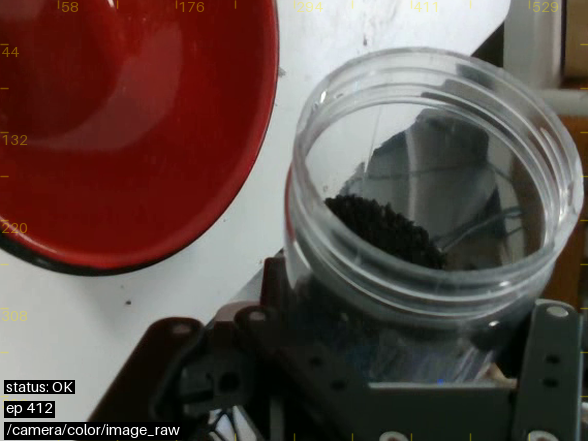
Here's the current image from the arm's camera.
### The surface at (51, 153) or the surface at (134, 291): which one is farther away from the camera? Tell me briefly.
The surface at (134, 291) sits farther back.

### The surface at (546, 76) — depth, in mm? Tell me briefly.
Around 1157 millimetres.

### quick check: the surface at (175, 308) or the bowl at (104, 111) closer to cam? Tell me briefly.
The bowl at (104, 111).

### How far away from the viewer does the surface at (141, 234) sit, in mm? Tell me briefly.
Estimated at 233 millimetres.

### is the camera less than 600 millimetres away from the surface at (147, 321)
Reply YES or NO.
YES

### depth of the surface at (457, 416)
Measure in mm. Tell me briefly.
Looks like 109 millimetres.

